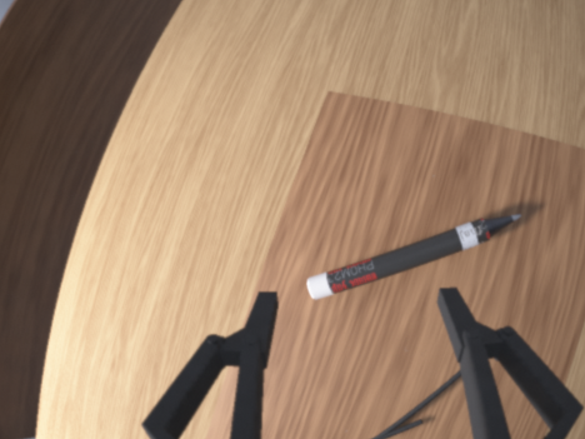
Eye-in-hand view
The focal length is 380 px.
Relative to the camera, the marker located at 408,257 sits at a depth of two hundred twenty-three millimetres.
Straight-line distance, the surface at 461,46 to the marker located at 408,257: one hundred seventy-three millimetres.
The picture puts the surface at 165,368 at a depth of two hundred eighty-eight millimetres.
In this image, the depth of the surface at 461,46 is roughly two hundred fifty-three millimetres.
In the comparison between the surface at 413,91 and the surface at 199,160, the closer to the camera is the surface at 413,91.
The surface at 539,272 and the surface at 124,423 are three hundred sixty millimetres apart.
